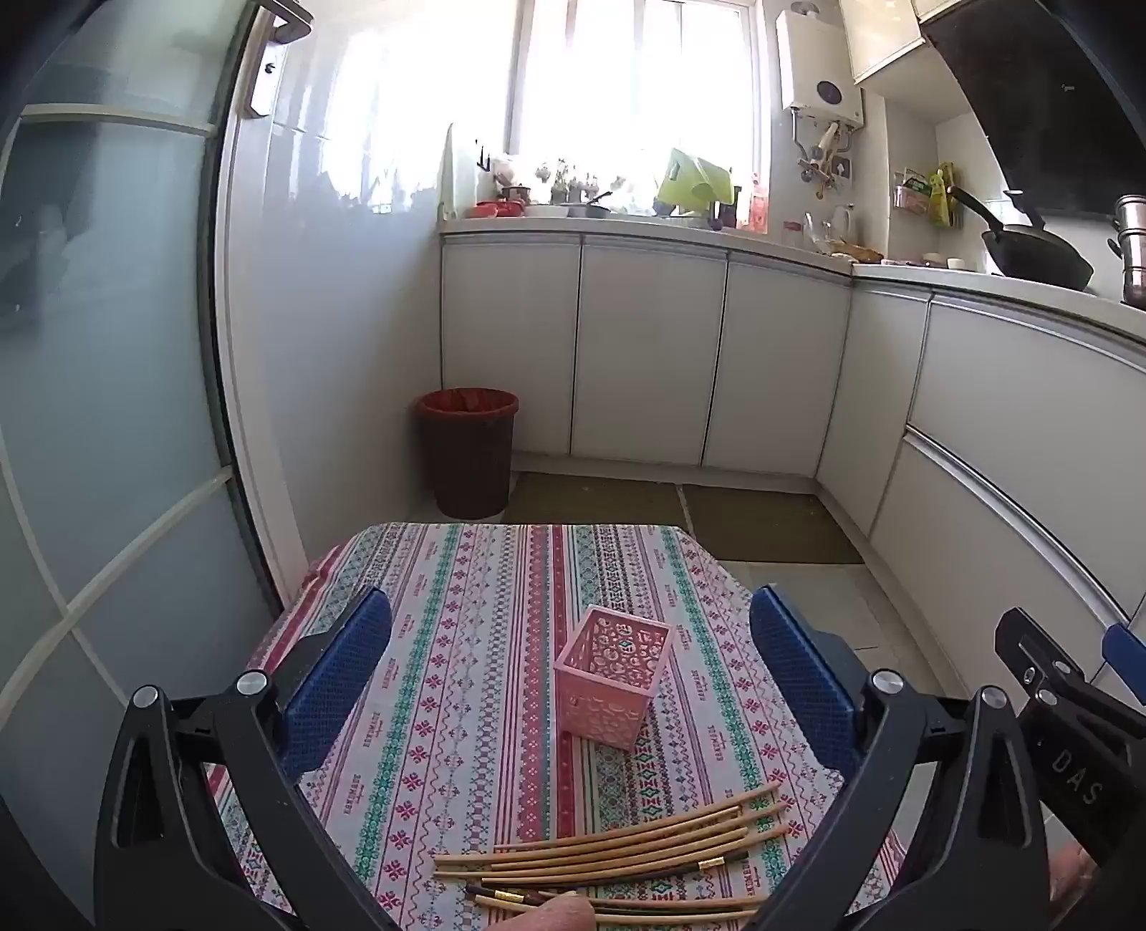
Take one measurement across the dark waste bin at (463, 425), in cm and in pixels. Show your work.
Physical span: about 22.6 cm
Edge pixels: (422, 453), (511, 453)
Apparent span = 511 - 422 = 89 px
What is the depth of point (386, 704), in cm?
34.3
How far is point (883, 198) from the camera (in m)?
1.078
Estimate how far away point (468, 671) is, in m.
0.394
